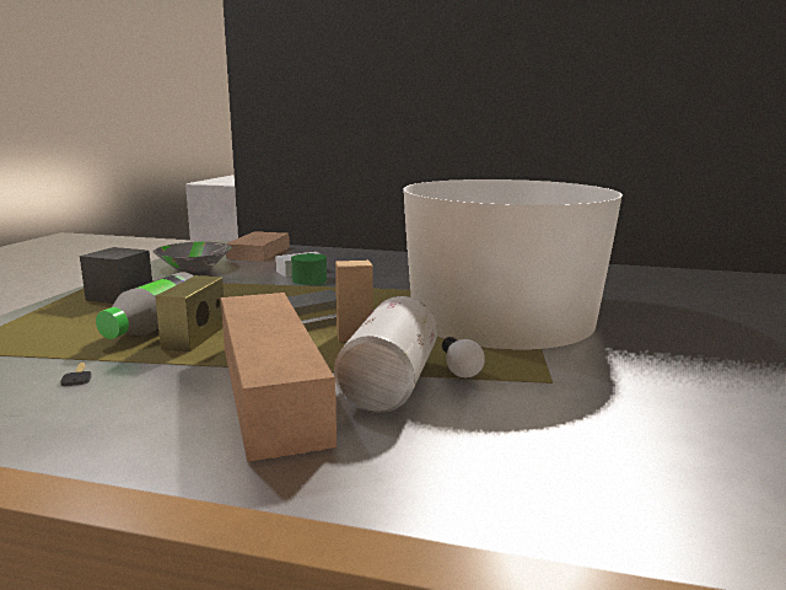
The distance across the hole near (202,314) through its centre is 2.9 centimeters.
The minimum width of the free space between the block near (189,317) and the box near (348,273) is 13.1 centimeters.
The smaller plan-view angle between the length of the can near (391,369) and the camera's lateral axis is 77 degrees.
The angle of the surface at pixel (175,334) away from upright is 0 degrees.
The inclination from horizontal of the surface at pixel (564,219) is 86 degrees.
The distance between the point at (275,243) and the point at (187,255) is 14.6 centimeters.
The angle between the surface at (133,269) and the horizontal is 90 degrees.
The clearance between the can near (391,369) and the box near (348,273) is 4.5 centimeters.
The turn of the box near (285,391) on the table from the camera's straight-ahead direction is 19 degrees.
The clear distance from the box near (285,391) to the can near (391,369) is 1.3 centimeters.
